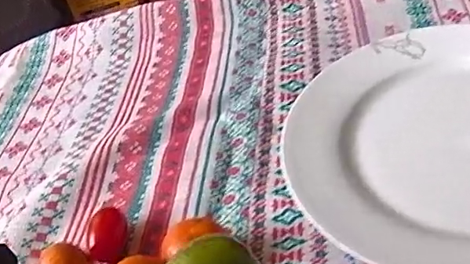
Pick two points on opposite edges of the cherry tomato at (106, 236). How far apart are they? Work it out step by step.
Physical size ~ 2.8 cm
Edge pixels: (105, 262), (109, 206)
Size in the image = sqrt((109 - 105)**2 + (262 - 206)**2) = 56 px
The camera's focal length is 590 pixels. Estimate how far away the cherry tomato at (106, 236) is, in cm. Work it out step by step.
Depth = focal length * physical size / size in the image = 590 * 2.8 / 56 = 29.5 cm
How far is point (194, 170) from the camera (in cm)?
32.5
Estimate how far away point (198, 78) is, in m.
0.400
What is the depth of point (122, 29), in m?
0.469
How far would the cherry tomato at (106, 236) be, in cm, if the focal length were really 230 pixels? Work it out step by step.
Depth = focal length * physical size / size in the image = 230 * 2.8 / 56 = 11.5 cm
